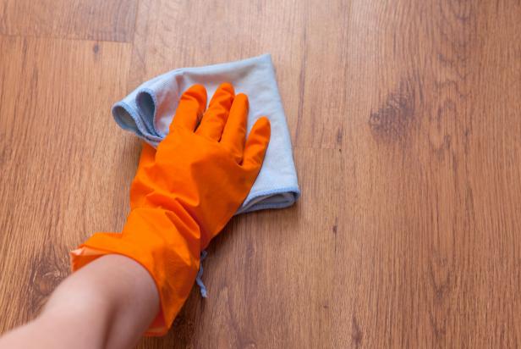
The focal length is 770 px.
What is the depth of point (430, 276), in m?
0.841
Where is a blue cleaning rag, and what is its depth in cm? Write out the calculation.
Pixel: (261, 98)
Endpoints: (146, 81), (292, 156)
Span in the image = sqrt((292 - 146)^2 + (156 - 81)^2) = 164 px
Actual span: about 18.3 cm
Distance = focal length * actual span / span in the image = 770 * 18.3 / 164 = 85.9 cm
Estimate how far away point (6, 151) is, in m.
0.865
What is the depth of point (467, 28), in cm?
90.4
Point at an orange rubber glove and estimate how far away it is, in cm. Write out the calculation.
Pixel: (186, 194)
Endpoints: (147, 333), (238, 94)
Span in the image = sqrt((238 - 147)^2 + (333 - 94)^2) = 256 px
Actual span: about 27.2 cm
Distance = focal length * actual span / span in the image = 770 * 27.2 / 256 = 81.8 cm
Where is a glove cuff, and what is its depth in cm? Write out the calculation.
Pixel: (155, 256)
Endpoints: (95, 234), (192, 285)
Span in the image = sqrt((192 - 95)^2 + (285 - 234)^2) = 110 px
Actual span: about 10.9 cm
Distance = focal length * actual span / span in the image = 770 * 10.9 / 110 = 76.3 cm
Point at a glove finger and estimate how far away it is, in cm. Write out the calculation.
Pixel: (236, 127)
Endpoints: (237, 161), (240, 93)
Span in the image = sqrt((240 - 237)^2 + (161 - 93)^2) = 68 px
Actual span: about 7.6 cm
Distance = focal length * actual span / span in the image = 770 * 7.6 / 68 = 86.1 cm
